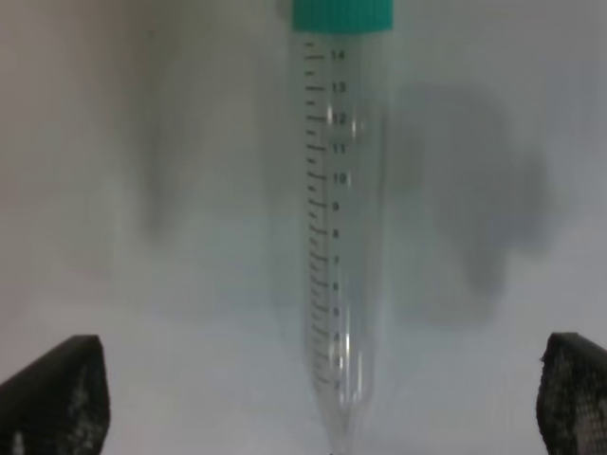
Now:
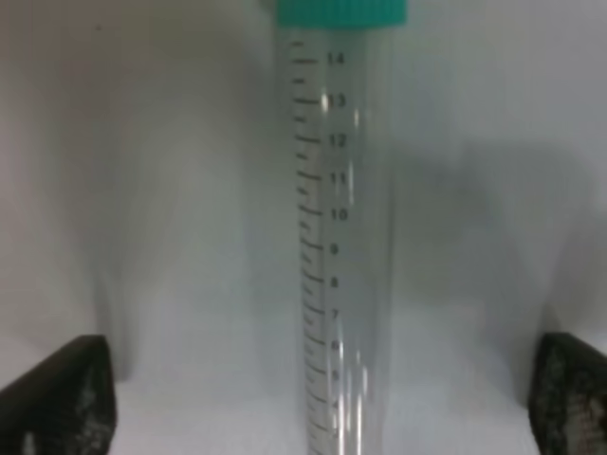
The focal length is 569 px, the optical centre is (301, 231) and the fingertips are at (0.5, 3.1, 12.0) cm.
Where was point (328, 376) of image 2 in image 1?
[330, 312]
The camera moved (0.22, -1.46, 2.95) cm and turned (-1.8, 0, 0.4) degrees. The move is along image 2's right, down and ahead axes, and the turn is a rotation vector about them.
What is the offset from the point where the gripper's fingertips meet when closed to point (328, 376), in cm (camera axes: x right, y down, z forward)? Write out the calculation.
Same point in image 1: (330, 312)
Lens distortion: small
With the camera's turn undone = (330, 312) rotated by (1.8, 0, -0.4) degrees = (330, 294)
Shift in y = 294 − 376 = -82 px
Pixels from centre = 294 − 231 = 63 px
Depth = (focal length × move down − pixels from centre × move ahead) / shift = (569 × (-1.46) − 63 × 2.95) / (-82) = (-830.74 − 185.85) / (-82) = -1016.59 / (-82) = 12.4 cm
Right of the camera = (x − centre x) × depth / focal length = (328 − 301) × 12.4 / 569 = 0.6 cm
Down from the camera = (y − centre y) × depth / focal length = (376 − 231) × 12.4 / 569 = 3.2 cm
From the fingertips = (right, down, depth) − fingertips = (0.6, 3.2, 12.4) − (0.5, 3.1, 12.0) = (0.1, 0.1, 0.4) cm
Would the fingertips close on that exact spot? yes
